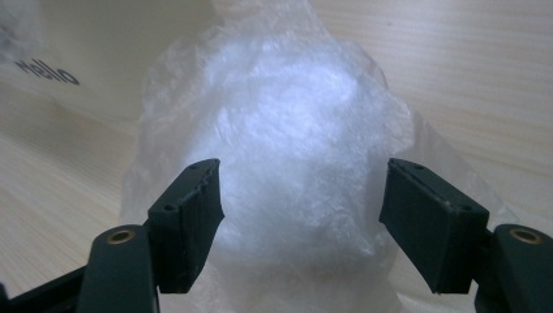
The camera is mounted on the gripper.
(1) Tell me how far into the scene the spot at (123, 274) sits, measured from the camera. (in cm) Don't use digits.
Solution: Five centimetres
(2) From the camera, how far is the spot at (153, 140) (cm)? Don't use digits.
Solution: Twenty-one centimetres
(3) How far from the camera would you say the spot at (371, 43) is (cm)? Don't use digits.
Solution: Twenty-three centimetres
(4) If you stretched a string from the spot at (56, 166) straight to the spot at (419, 180), how long would it be (cm)? Don't use digits.
Solution: Twenty-six centimetres
